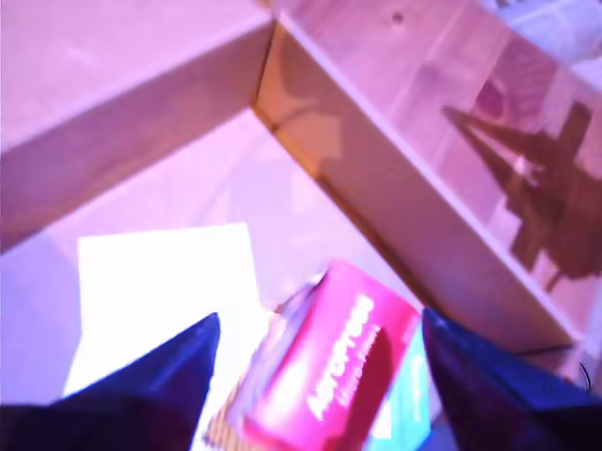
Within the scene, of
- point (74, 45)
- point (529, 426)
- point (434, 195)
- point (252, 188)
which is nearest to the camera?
point (529, 426)

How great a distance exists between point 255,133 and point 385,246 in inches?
3.87

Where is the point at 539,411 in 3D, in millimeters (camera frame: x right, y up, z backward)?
(40, -31, -72)

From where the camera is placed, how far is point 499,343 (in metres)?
0.222

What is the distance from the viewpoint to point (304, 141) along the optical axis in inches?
9.35

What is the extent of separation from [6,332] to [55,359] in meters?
0.023

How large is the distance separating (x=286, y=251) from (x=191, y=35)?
0.110 metres

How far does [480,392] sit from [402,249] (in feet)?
0.475

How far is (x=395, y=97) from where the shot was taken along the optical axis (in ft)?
0.928

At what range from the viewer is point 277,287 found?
216 mm

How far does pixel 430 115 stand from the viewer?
0.286 metres

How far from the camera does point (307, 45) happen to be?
198 millimetres

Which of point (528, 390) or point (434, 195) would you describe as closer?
point (528, 390)

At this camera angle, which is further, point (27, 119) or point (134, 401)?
point (27, 119)

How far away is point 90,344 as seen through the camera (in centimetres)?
18.6

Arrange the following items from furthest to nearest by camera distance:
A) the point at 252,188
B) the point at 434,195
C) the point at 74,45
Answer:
the point at 252,188 → the point at 434,195 → the point at 74,45

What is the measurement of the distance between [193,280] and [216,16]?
0.396 ft

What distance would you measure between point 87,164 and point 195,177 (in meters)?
0.054

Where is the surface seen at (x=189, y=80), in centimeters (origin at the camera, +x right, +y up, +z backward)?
(-5.1, 6.6, -18.9)

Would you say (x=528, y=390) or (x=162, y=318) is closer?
(x=528, y=390)

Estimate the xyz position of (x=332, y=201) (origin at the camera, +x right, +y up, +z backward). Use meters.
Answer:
(0.016, 0.016, -0.242)

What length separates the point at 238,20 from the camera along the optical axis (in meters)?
0.189

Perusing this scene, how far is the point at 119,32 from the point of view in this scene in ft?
0.567
